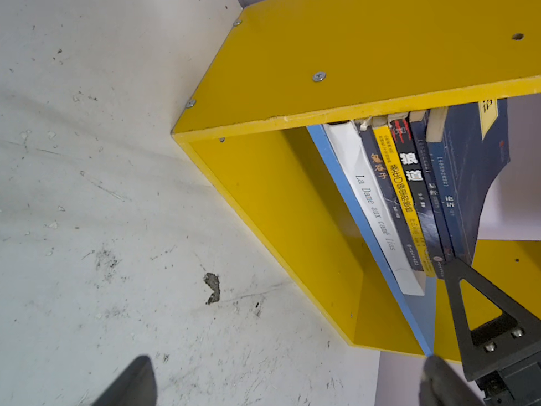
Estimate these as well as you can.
- Please tell me whether pixel (20, 306) or pixel (266, 72) is farther from the camera.
= pixel (266, 72)
- Let me know the depth of pixel (186, 314). In cm, please. Number only.
= 35.3
- Judging by depth only, is pixel (395, 370) nearer to the viewer than pixel (40, 359)? Yes or no?
= No.
- How big is the depth gap between pixel (538, 190) and pixel (225, 349)? In cm, please. Number only.
= 15.9
- Measure the straight-line distance from pixel (225, 349) to pixel (266, 72). In cm, please. Number only.
= 25.8
